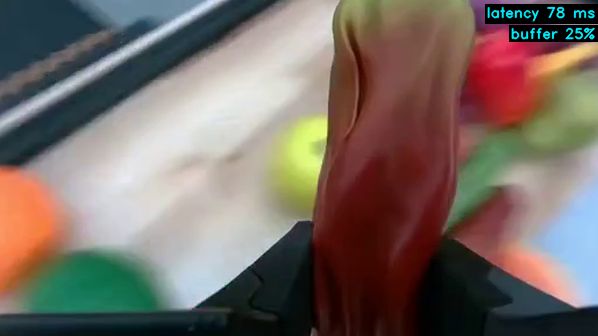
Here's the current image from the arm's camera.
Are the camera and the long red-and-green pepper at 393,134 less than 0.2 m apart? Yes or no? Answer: yes
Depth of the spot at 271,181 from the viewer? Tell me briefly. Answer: Around 0.308 m.
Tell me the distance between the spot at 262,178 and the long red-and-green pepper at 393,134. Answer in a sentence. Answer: I get 0.238 m.
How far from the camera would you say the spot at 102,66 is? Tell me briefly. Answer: Roughly 0.315 m from the viewpoint.
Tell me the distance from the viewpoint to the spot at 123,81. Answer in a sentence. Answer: The spot at 123,81 sits about 0.314 m away.
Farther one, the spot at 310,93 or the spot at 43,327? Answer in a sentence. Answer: My answer is the spot at 310,93.
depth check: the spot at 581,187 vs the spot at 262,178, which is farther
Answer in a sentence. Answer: That's the spot at 581,187.
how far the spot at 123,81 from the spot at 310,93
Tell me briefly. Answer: roughly 0.159 m
